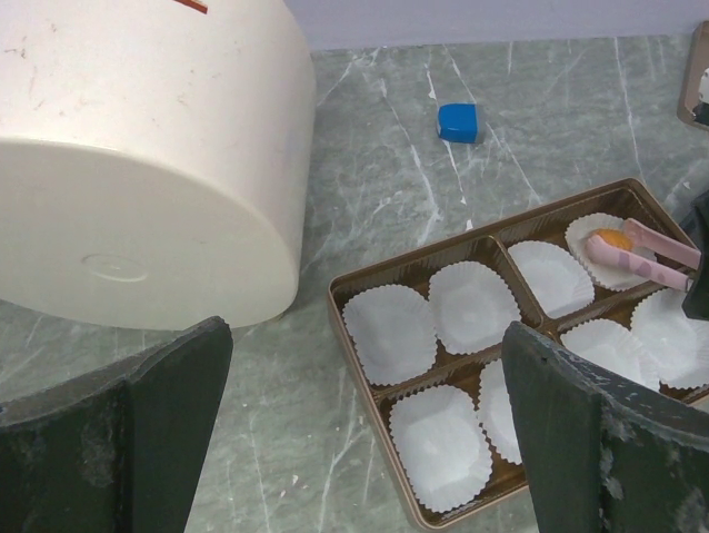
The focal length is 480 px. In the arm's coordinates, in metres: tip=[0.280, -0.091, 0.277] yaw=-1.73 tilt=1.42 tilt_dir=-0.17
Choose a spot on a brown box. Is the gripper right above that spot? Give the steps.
Brown box: at (619, 199)
Spot straight below the gripper: (349, 463)
Offset right in the image ≈ 0.252 m
Offset up in the image ≈ 0.240 m
Image right, in the arm's axes = (cos(yaw), sin(yaw)) = (cos(-1.73), sin(-1.73)) = (-0.159, -0.987)
Image up, in the arm's axes = (-sin(yaw), cos(yaw)) = (0.987, -0.159)
Move = offset right × image right + offset up × image up = 0.252 × (-0.159, -0.987) + 0.240 × (0.987, -0.159) = (0.197, -0.287) m
Goal = tip + move = (0.280, -0.091) + (0.197, -0.287) = (0.477, -0.378) m
Length of the move = √(0.197² + (-0.287)²) = 0.348 m
Lined up (within 0.02 m)? 0.348 ≥ 0.02, so no
